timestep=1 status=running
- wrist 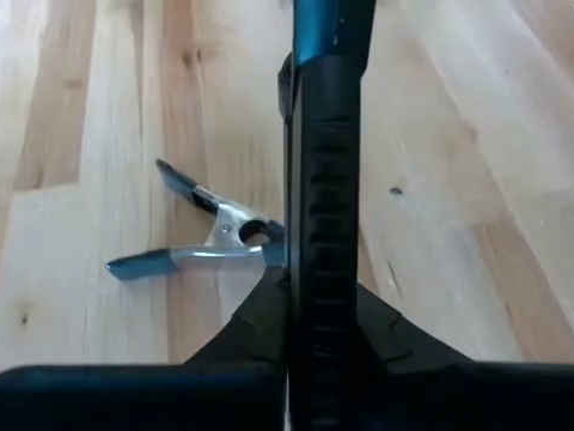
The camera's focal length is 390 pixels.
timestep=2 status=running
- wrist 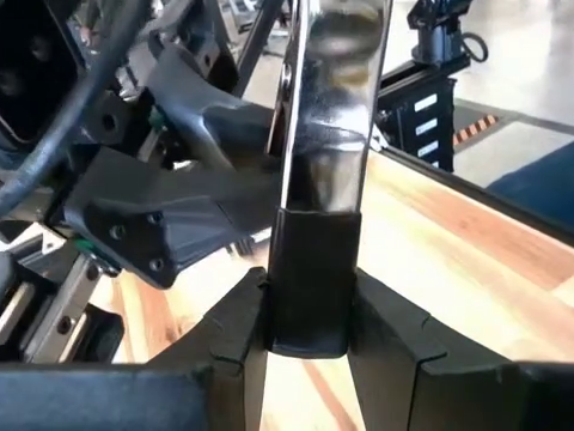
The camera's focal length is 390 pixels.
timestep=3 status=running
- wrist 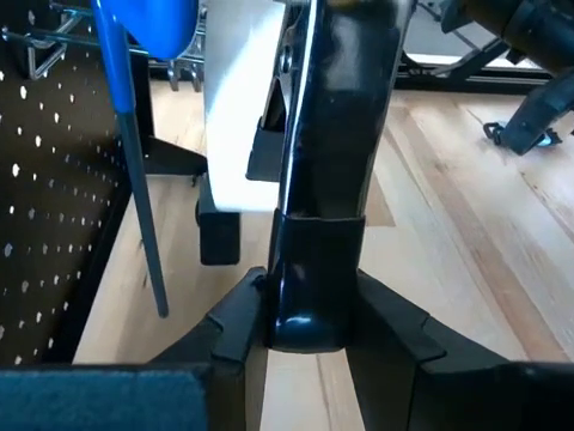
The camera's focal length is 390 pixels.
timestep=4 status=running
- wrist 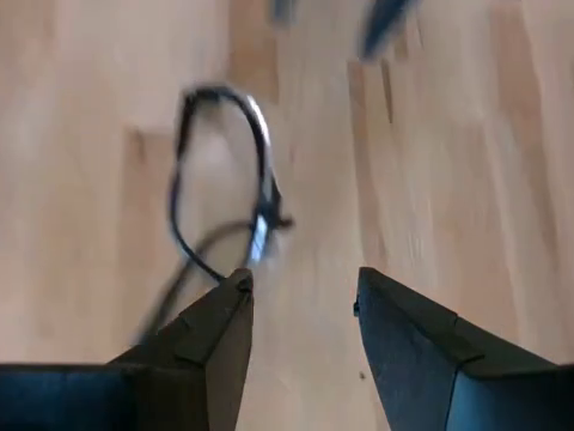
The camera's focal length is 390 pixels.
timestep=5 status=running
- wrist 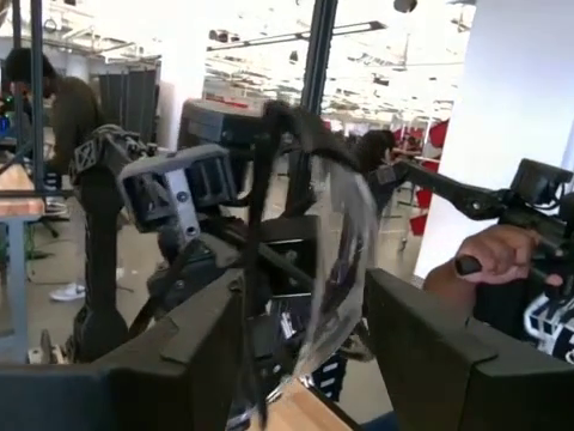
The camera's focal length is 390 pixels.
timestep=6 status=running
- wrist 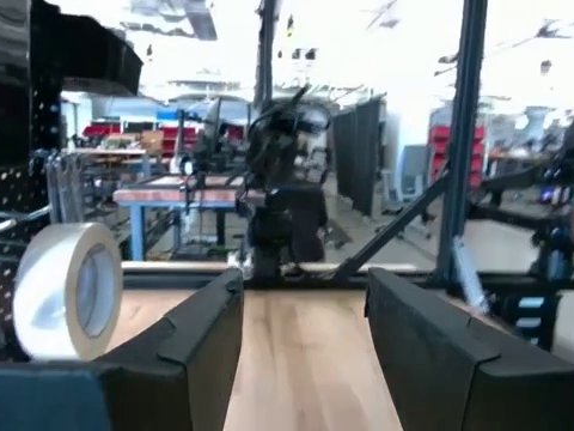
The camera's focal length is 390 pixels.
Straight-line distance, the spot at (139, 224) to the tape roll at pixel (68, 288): 70.2 inches.
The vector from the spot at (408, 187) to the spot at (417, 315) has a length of 194.9 inches.
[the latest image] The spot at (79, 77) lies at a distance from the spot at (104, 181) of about 199.3 inches.
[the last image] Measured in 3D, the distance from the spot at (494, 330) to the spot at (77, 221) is 17.5 inches.
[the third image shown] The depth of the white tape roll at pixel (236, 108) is 6.2 inches.
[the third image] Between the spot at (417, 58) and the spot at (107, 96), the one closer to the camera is the spot at (107, 96).
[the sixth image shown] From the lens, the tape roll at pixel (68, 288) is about 11.0 inches away.
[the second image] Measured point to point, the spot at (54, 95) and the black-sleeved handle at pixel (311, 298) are 4.7 inches apart.
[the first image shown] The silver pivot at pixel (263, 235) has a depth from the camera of 8.6 inches.
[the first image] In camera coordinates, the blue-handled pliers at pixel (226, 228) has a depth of 8.4 inches.
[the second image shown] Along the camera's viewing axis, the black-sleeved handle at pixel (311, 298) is 3.6 inches out.
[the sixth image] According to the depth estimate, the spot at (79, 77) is 14.1 inches from the camera.
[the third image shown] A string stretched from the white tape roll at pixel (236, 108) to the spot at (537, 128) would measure 7.9 inches.
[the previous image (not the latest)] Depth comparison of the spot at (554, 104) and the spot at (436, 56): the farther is the spot at (436, 56).
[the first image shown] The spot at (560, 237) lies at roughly 8.8 inches from the camera.
